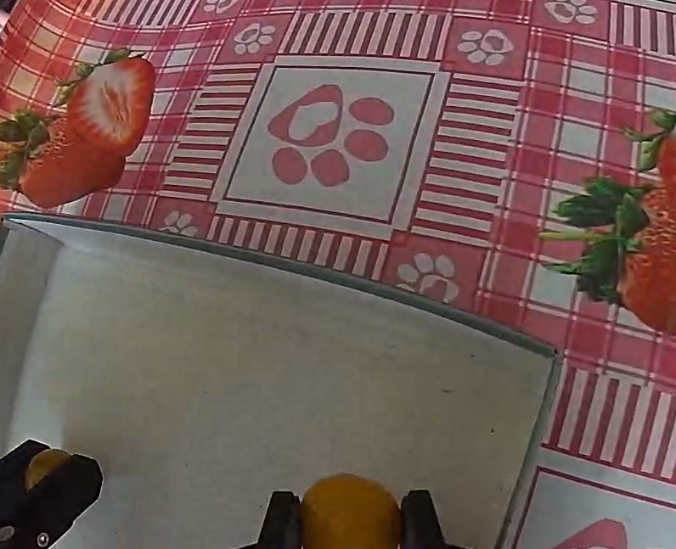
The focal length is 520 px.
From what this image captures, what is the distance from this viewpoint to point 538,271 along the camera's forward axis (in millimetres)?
147

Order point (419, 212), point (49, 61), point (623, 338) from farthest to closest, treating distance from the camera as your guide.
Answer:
point (49, 61) > point (419, 212) > point (623, 338)

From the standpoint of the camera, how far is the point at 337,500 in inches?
4.16

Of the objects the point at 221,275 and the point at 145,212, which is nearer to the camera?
the point at 221,275

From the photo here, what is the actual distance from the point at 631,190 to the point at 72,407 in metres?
0.21

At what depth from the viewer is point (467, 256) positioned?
155 millimetres

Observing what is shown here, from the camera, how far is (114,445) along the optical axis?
0.567 ft

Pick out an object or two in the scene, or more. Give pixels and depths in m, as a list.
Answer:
- strawberry tablecloth (445,121): 0.170 m
- box (531,443): 0.106 m

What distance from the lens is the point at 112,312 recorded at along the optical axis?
0.19 meters

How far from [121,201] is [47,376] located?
0.08m

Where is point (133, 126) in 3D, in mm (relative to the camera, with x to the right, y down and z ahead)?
(-91, -70, 218)

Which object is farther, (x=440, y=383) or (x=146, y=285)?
(x=146, y=285)

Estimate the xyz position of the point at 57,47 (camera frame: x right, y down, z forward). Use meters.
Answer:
(-0.139, -0.121, 0.220)

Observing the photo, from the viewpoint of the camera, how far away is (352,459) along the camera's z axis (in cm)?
14.5

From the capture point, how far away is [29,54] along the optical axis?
0.685 feet

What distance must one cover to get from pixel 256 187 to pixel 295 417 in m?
0.08

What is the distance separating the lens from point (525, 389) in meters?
0.13

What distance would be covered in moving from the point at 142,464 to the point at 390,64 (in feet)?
0.56
